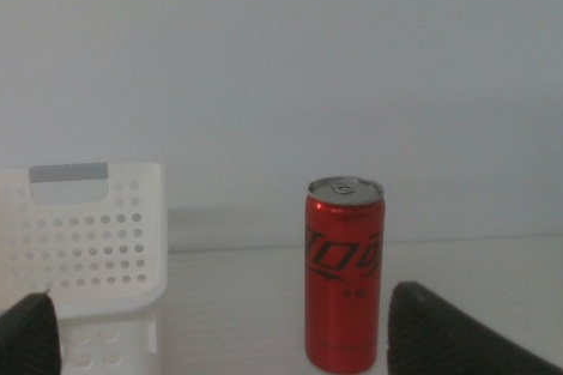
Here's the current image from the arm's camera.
Grasp planning: width of the slim red soda can? (Unit: cm) Leave out the unit. 5.5
What's the span of the slim red soda can along its longest direction? (Unit: cm) Leave out the unit. 15.8
The slim red soda can is how far from the camera? (Unit: cm) Leave out the unit. 39.5
